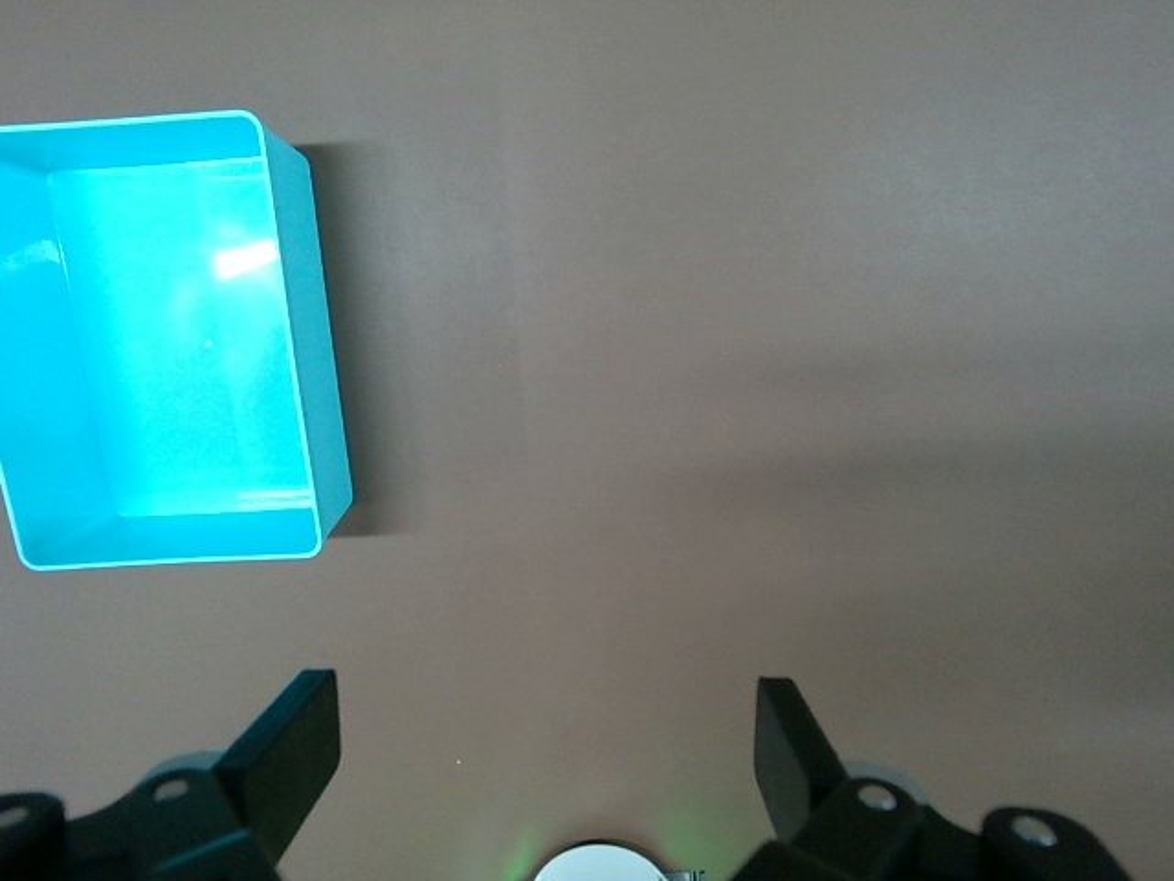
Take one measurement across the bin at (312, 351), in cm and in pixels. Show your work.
Real size ≈ 32.7 cm
Edges: (159, 116), (180, 561)
Size in pixels = √((180 - 159)² + (561 - 116)²) = 445 px
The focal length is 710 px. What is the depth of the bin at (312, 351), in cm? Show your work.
Depth = focal length · real size / size in pixels = 710 · 32.7 / 445 = 52.2 cm
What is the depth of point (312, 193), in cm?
57.7
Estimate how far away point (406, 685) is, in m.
0.679
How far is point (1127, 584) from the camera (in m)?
0.644
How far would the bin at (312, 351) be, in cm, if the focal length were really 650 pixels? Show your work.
Depth = focal length · real size / size in pixels = 650 · 32.7 / 445 = 47.8 cm
